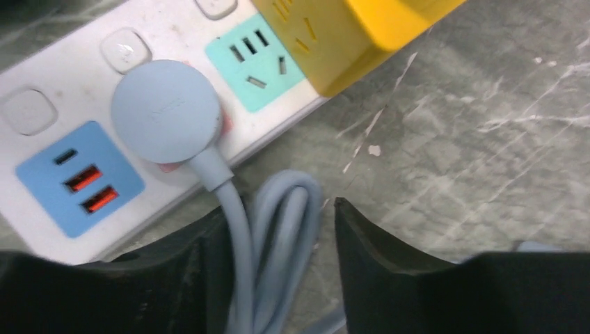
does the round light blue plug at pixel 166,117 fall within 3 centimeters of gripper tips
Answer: Nope
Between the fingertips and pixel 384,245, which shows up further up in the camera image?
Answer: In the camera image, the fingertips appear further up.
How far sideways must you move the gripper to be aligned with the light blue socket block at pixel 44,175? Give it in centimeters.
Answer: Best guess: 9.0 centimeters to the left.
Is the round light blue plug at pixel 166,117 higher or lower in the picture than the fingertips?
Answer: The round light blue plug at pixel 166,117 is higher in the picture.
